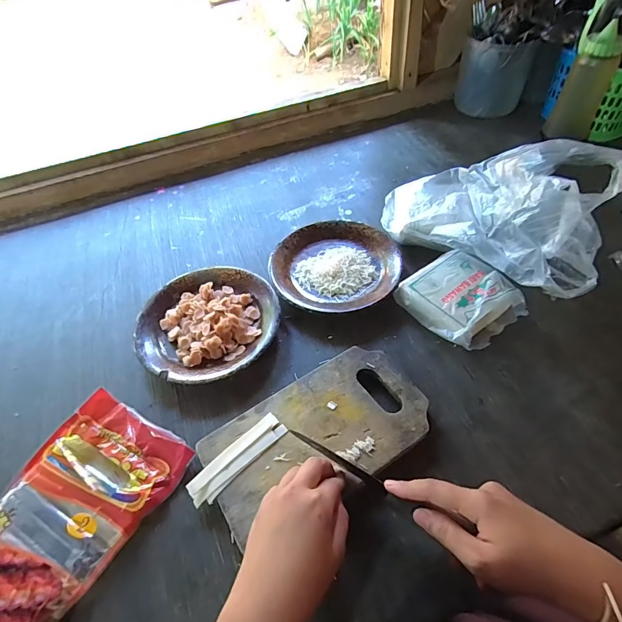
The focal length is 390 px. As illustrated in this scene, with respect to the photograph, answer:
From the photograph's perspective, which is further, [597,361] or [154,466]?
[597,361]

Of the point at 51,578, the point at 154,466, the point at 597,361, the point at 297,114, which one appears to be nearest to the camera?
the point at 51,578

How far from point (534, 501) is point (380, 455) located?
153 millimetres

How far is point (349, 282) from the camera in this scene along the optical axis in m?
0.544

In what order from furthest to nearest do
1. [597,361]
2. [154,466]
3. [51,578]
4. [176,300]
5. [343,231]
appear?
[343,231] → [176,300] → [597,361] → [154,466] → [51,578]

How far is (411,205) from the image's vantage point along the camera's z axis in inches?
23.36

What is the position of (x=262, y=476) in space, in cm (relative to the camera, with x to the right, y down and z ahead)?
(-4.8, 16.5, 38.3)

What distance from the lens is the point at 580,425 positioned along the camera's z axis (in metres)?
0.418

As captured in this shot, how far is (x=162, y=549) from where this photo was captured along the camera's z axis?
366 mm

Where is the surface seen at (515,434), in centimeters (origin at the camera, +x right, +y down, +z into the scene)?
(22.0, 13.3, 41.4)

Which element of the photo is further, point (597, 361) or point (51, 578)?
point (597, 361)

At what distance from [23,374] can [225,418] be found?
0.922ft

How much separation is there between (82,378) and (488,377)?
50.1 cm

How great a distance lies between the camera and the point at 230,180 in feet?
2.474

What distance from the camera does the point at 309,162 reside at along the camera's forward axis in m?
0.770

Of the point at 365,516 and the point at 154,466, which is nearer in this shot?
the point at 365,516

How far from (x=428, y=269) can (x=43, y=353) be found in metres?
0.529

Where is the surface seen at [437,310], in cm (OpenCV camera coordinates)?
(15.9, -0.1, 48.4)

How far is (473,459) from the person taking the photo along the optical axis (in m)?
0.405

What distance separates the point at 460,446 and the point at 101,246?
621mm

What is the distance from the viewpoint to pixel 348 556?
13.87 inches

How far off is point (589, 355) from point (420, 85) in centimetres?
69.3

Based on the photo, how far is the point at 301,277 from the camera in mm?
560
